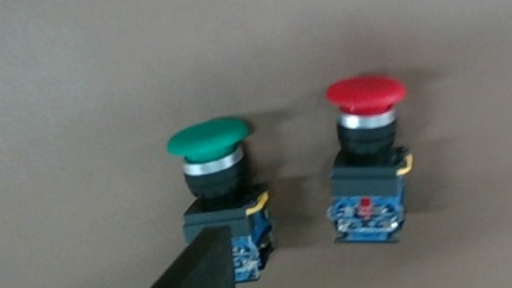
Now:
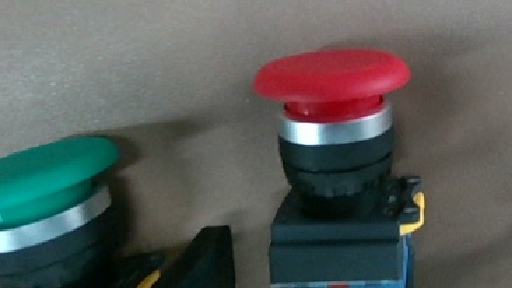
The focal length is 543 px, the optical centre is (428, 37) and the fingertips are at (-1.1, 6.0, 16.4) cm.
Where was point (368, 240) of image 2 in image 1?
[380, 177]
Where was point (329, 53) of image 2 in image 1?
[363, 79]
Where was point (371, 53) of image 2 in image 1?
[386, 81]
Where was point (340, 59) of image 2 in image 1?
[369, 83]
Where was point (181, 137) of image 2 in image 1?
[278, 121]
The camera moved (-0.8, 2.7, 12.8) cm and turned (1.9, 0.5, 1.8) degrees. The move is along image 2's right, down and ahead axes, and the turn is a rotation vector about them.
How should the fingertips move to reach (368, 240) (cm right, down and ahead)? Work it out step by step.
Match in image 1: (380, 177)
Lens distortion: small
Corrected for the turn = (380, 177) rotated by (-1.9, -0.5, -1.8) degrees = (380, 198)
Parallax in y = 198 - 240 = -42 px
Pixels from centre = 198 - 37 = 161 px
Depth = (focal length · move down - pixels from centre · move ahead) / parallax = (543 · 2.7 - 161 · 12.8) / (-42) = (1466.1 - 2060.8) / (-42) = -594.7 / (-42) = 14.2 cm
Right of the camera = (x - centre x) · depth / focal length = (368 - 428) · 14.2 / 543 = -1.6 cm
Down from the camera = (y - centre y) · depth / focal length = (240 - 37) · 14.2 / 543 = 5.3 cm
Offset = (right, down, depth) - fingertips = (-1.6, 5.3, 14.2) - (-1.1, 6.0, 16.4) = (-0.5, -0.7, -2.2) cm
Is that point where the fingertips would close? yes
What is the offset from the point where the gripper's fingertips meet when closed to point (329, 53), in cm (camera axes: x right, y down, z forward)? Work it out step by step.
Match in image 1: (363, 79)
Lens distortion: small
Corrected for the turn = (363, 79) rotated by (-1.9, -0.5, -1.8) degrees = (360, 99)
Parallax in y = 99 - 53 = 46 px
Pixels from centre = 99 - 37 = 62 px
Depth = (focal length · move down - pixels from centre · move ahead) / parallax = (543 · 2.7 - 62 · 12.8) / 46 = (1466.1 - 793.6) / 46 = 672.5 / 46 = 14.6 cm
Right of the camera = (x - centre x) · depth / focal length = (329 - 428) · 14.6 / 543 = -2.7 cm
Down from the camera = (y - centre y) · depth / focal length = (53 - 37) · 14.6 / 543 = 0.4 cm
Offset = (right, down, depth) - fingertips = (-2.7, 0.4, 14.6) - (-1.1, 6.0, 16.4) = (-1.6, -5.6, -1.8) cm
Is that point where the fingertips would close? no
